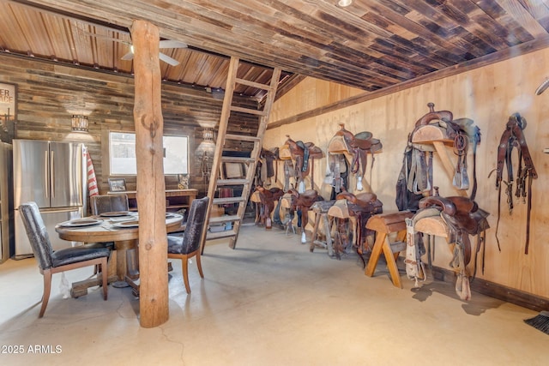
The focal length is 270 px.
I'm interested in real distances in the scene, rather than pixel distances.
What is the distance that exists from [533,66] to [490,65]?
1.14 ft

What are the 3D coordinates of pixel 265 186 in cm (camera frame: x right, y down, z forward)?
(-21, 8, 622)

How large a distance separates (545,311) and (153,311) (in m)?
3.41

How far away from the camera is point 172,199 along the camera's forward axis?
5918mm

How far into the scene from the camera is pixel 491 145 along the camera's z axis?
277 centimetres

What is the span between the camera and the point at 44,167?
4.09 meters

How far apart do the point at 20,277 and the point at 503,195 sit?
5.54m

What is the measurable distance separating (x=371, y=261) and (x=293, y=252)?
138cm

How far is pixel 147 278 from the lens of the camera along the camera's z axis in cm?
217

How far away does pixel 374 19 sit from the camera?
82.0 inches

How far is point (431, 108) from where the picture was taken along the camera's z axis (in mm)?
3002

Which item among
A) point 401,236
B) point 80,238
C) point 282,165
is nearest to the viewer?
point 80,238

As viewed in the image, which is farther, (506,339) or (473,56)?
(473,56)

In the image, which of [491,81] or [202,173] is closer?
[491,81]

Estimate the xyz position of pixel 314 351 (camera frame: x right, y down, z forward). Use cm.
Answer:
(28, 120, 189)

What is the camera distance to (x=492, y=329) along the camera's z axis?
2.13 meters

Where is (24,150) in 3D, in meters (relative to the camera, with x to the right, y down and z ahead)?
(-3.71, -0.48, 3.95)

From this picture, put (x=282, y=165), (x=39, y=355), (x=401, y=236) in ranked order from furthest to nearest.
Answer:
(x=282, y=165)
(x=401, y=236)
(x=39, y=355)

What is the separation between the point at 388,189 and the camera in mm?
3822

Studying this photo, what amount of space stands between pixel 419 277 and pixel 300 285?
4.02 ft

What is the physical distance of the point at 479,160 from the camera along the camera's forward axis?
285 cm

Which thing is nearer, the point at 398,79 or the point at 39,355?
the point at 39,355

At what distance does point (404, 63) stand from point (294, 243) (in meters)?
3.25
